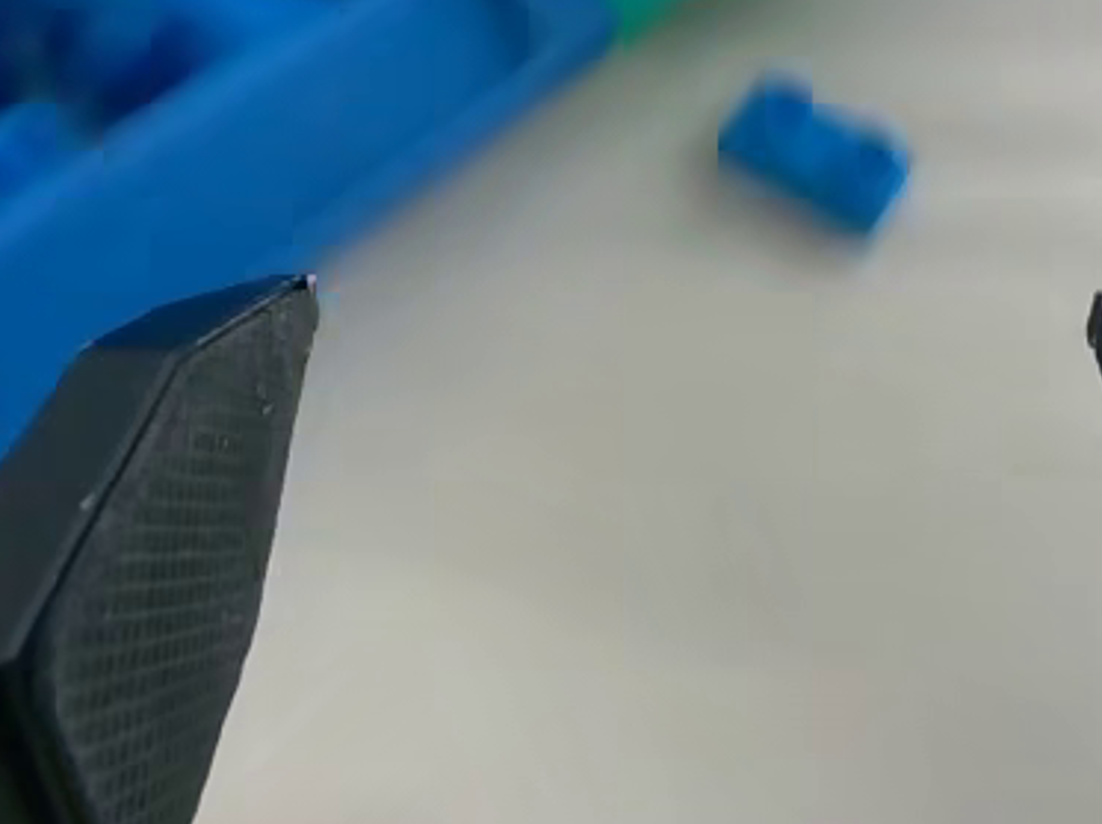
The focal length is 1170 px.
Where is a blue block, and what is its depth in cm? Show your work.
Pixel: (813, 152)
Opposite edges: (740, 108), (893, 197)
Size in pixels = √((893 − 740)² + (197 − 108)²) = 177 px
Real size ≈ 2.9 cm
Distance = focal length × real size ÷ size in pixels = 1170 × 2.9 ÷ 177 = 19.2 cm
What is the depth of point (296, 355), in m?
0.099
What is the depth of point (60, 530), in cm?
6.1
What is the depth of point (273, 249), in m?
0.143
